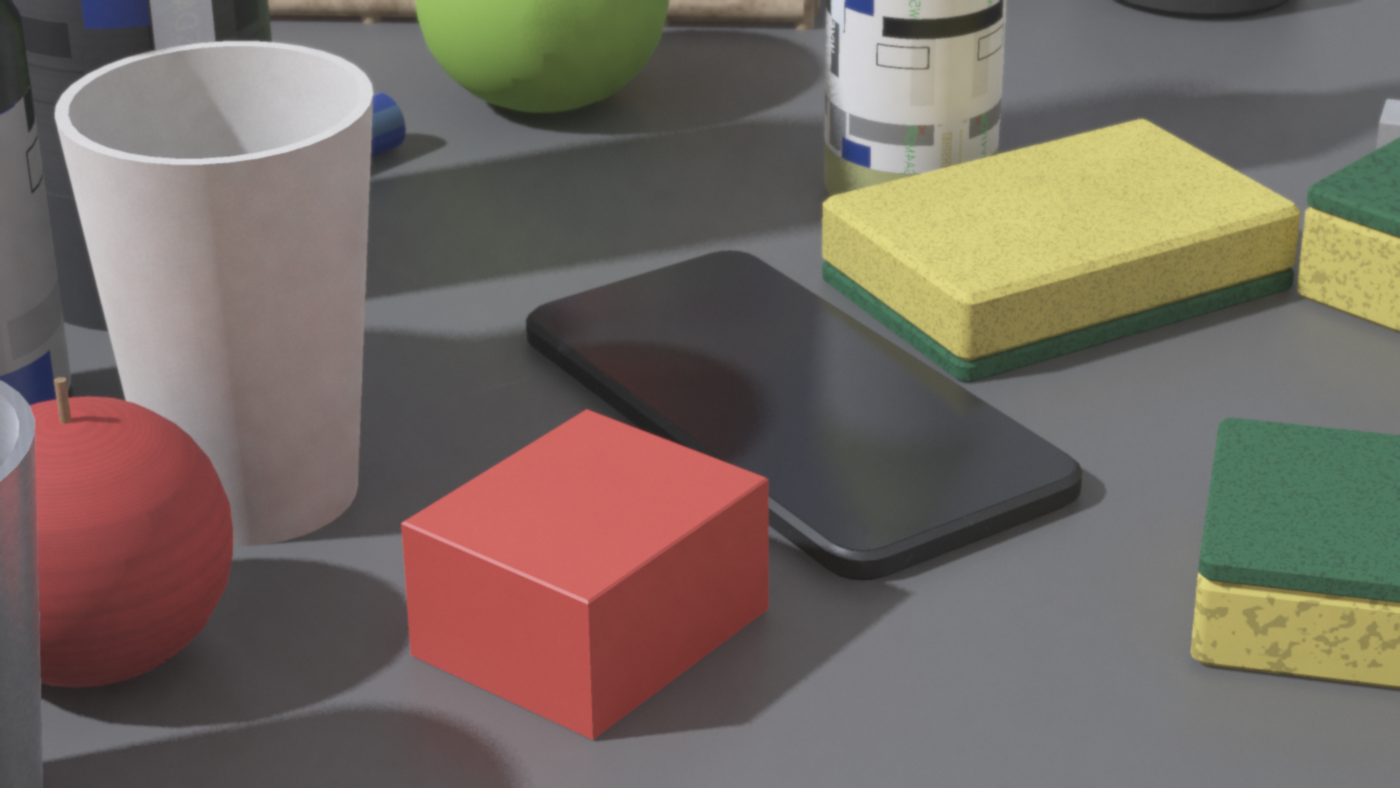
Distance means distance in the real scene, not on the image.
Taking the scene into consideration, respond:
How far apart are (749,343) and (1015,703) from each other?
0.541 ft

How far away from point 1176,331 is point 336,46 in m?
0.337

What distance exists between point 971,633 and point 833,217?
0.178m

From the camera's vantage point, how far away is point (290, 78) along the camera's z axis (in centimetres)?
66.4

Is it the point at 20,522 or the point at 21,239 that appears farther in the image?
the point at 21,239

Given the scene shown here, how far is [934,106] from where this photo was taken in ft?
2.636

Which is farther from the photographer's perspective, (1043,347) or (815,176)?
(815,176)

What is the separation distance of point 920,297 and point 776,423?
0.066 meters

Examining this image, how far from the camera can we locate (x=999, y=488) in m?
0.668

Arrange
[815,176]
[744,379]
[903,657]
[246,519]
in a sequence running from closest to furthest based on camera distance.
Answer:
[903,657] < [246,519] < [744,379] < [815,176]

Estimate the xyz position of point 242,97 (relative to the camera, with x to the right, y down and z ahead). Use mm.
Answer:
(-112, -72, 669)

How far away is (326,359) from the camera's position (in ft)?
2.119

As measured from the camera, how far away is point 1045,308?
28.85 inches

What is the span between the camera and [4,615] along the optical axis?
20.39 inches

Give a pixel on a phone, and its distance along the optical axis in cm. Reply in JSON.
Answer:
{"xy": [806, 411], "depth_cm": 70.2}

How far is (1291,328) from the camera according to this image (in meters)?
0.757

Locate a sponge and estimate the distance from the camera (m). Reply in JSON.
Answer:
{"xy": [1057, 247], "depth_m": 0.744}

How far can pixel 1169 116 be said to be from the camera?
0.887 meters

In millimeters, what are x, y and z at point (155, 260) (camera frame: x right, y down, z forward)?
(-123, -30, 619)
